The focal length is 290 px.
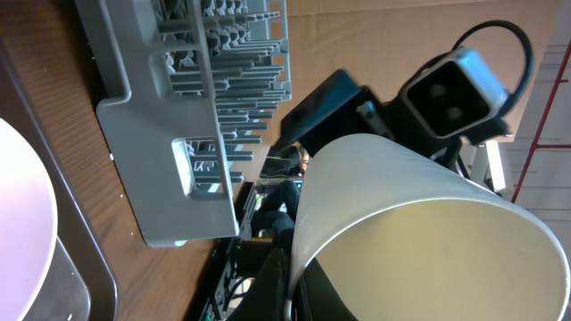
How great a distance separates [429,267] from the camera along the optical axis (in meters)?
0.115

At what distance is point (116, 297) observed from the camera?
234 millimetres

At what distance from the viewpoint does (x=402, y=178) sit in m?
0.074

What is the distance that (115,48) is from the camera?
0.208 metres

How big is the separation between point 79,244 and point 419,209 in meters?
0.229

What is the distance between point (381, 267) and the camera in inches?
4.92

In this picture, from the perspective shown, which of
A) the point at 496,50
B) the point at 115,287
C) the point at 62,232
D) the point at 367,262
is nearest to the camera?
the point at 367,262

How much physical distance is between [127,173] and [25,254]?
0.418 feet

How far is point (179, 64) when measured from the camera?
1.129 feet

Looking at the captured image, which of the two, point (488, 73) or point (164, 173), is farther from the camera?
point (164, 173)

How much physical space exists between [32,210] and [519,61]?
3.552 feet

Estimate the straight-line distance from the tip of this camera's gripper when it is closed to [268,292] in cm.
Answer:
3.1

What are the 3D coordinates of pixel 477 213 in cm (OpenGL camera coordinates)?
(6.1, -1.7, -9.2)

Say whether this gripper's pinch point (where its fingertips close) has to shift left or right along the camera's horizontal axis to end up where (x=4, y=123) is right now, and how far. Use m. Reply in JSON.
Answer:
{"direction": "left", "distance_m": 0.120}

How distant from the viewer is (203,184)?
275mm

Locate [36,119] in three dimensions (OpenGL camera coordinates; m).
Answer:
(-0.149, 0.025, -0.170)

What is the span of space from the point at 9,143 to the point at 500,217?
0.190 metres

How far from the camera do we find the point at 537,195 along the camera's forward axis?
9.497 ft

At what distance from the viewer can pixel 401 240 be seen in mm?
125

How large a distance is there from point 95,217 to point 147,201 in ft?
0.149

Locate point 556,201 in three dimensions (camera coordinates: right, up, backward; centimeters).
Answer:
(270.2, -40.1, -288.8)

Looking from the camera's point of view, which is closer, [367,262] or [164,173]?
[367,262]

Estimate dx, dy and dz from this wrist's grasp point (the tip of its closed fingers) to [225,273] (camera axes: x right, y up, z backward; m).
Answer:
(-0.101, -0.150, -0.377)

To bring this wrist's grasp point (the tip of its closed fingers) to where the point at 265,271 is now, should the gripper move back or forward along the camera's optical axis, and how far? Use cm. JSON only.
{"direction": "back", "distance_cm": 2.0}

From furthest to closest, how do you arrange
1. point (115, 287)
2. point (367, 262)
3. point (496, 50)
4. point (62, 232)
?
point (496, 50) → point (115, 287) → point (62, 232) → point (367, 262)

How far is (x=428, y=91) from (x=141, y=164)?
235 millimetres

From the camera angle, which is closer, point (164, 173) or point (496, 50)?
point (164, 173)
